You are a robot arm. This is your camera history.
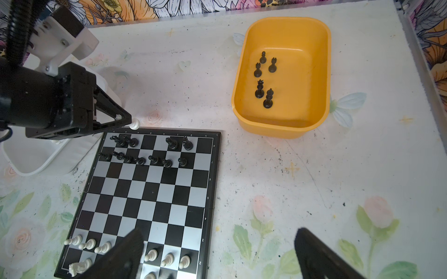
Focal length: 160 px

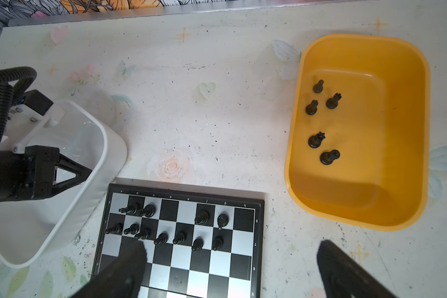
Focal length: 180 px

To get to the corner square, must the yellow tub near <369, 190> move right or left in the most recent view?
Left
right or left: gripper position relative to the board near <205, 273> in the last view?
Right
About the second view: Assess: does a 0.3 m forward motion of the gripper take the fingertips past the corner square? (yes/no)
Yes
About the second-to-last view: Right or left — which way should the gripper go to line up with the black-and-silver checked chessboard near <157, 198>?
Left
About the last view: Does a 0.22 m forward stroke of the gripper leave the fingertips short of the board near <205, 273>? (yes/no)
No
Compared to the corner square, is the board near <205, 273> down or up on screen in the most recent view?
Down
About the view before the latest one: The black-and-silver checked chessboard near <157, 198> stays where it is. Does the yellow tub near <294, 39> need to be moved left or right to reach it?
Left
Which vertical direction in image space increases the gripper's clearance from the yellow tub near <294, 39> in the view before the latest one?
Down
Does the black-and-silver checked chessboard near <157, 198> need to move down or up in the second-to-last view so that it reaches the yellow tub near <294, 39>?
Up
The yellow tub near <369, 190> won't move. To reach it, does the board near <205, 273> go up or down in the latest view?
Up
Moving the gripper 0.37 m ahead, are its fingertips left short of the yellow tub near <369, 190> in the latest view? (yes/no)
No
